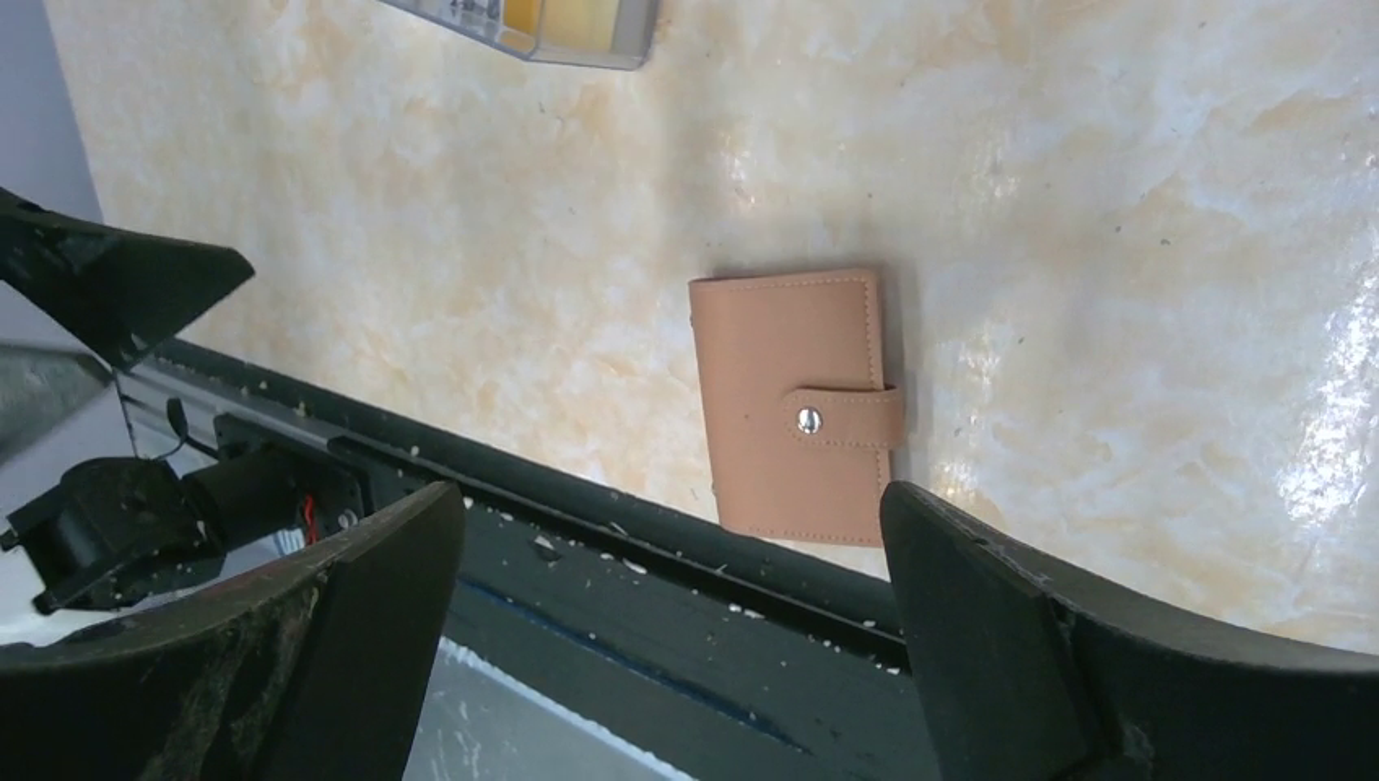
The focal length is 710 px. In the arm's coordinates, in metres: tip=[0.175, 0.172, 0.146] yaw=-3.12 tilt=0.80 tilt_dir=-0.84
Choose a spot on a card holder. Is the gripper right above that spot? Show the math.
Card holder: at (802, 405)
Where the gripper would land: (867, 372)
Error right in the image ≈ -0.022 m
Error up in the image ≈ -0.016 m
Image right, in the arm's axes = (cos(yaw), sin(yaw)) = (cos(-3.12), sin(-3.12)) = (-1.000, -0.022)
Image up, in the arm's axes = (-sin(yaw), cos(yaw)) = (0.022, -1.000)
Move = error right × image right + error up × image up = -0.022 × (-1.000, -0.022) + (-0.016) × (0.022, -1.000) = (0.022, 0.016) m
Target = tip + move = (0.175, 0.172) + (0.022, 0.016) = (0.197, 0.188) m
Length of the move = √(0.022² + 0.016²) = 0.027 m
Lined up (within 0.02 m)? 0.027 ≥ 0.02, so no
